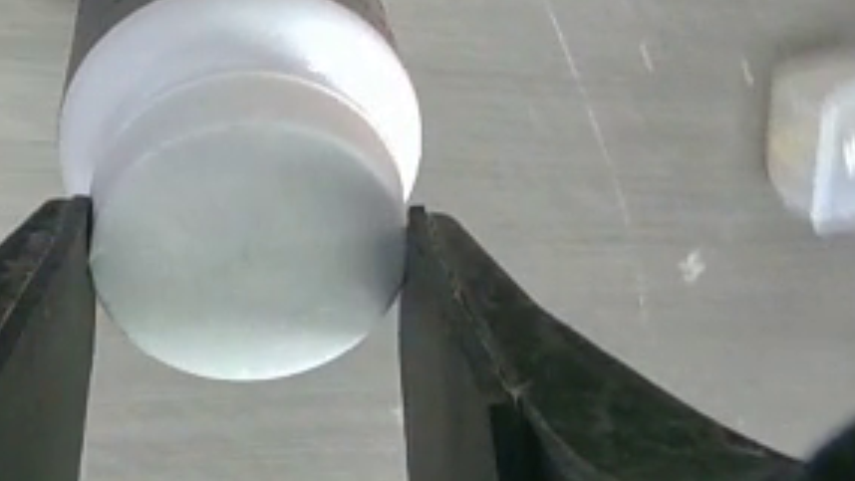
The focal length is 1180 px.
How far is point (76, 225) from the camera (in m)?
0.134
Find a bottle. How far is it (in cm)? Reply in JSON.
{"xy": [237, 100], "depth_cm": 13.5}
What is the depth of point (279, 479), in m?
0.306
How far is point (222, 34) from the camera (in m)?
0.146
